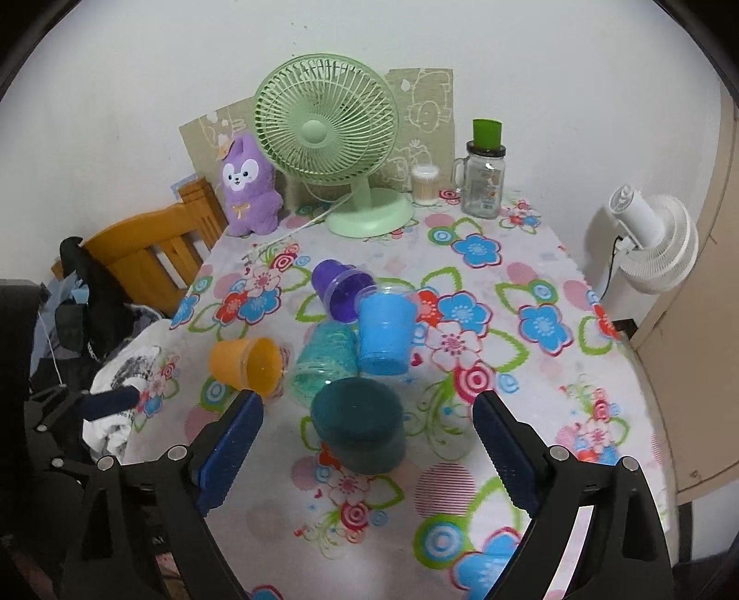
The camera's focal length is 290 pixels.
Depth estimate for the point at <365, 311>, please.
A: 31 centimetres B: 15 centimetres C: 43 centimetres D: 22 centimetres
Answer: A
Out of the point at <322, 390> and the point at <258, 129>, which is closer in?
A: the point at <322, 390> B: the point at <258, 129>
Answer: A
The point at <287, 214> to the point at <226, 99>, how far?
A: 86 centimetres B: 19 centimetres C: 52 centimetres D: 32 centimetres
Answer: D
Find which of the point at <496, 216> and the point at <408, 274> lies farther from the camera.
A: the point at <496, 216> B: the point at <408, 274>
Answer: A
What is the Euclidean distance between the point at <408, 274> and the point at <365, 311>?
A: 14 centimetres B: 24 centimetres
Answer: A
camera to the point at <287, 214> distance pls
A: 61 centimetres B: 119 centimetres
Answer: A
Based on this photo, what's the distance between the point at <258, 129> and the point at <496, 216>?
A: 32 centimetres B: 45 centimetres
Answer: B
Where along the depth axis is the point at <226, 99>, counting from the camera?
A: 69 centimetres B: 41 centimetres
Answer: B
